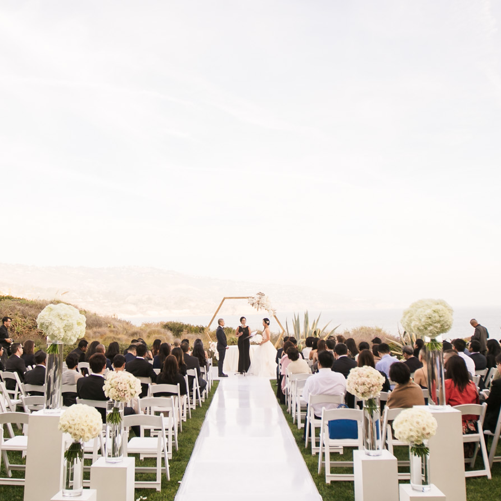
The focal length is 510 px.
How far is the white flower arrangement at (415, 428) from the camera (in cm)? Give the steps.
Opposite edges: (392, 425), (437, 425)
True size ≈ 34.9 cm
Size in pixels = 437 - 392 = 45 px
Distance = focal length * true size / size in pixels = 510 * 34.9 / 45 = 395.5 cm
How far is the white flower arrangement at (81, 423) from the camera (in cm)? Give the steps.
Opposite edges: (59, 424), (102, 424)
True size ≈ 33.6 cm
Size in pixels = 102 - 59 = 43 px
Distance = focal length * true size / size in pixels = 510 * 33.6 / 43 = 398.5 cm
